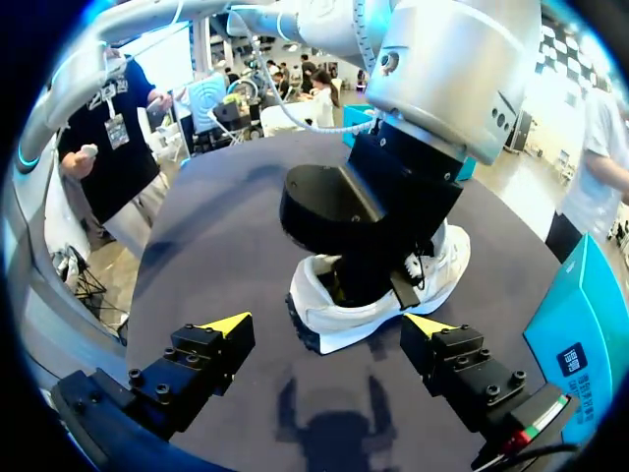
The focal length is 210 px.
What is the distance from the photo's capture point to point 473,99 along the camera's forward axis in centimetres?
6.0

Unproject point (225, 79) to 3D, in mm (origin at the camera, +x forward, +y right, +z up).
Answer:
(2044, -1502, 2381)

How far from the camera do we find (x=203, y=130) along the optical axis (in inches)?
92.63

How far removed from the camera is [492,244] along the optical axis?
1.123 feet

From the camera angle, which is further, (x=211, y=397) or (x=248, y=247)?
(x=248, y=247)

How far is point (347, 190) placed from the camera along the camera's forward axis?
5.01 inches

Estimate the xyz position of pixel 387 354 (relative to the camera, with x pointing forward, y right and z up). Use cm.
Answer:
(22.3, 7.4, -14.1)

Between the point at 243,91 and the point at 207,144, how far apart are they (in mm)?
983

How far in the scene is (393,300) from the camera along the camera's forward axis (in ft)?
0.628

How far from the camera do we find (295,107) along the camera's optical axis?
1.399 metres

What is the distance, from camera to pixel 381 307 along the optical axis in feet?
0.618

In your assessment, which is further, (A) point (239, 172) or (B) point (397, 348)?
(A) point (239, 172)

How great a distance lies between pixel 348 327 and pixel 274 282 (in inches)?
5.68

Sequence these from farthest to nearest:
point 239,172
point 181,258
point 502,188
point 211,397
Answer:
point 502,188 → point 239,172 → point 181,258 → point 211,397

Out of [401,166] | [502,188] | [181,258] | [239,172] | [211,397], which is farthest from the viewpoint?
[502,188]

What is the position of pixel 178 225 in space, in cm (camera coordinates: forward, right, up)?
(40.0, -35.8, 3.9)

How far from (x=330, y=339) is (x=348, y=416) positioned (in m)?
0.099

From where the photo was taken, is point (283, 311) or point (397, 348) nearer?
point (397, 348)

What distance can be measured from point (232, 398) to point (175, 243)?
1.109 ft

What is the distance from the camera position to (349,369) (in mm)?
213

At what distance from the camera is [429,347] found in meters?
0.069

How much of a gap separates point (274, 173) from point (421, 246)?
48.5cm

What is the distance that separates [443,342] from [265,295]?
0.864ft
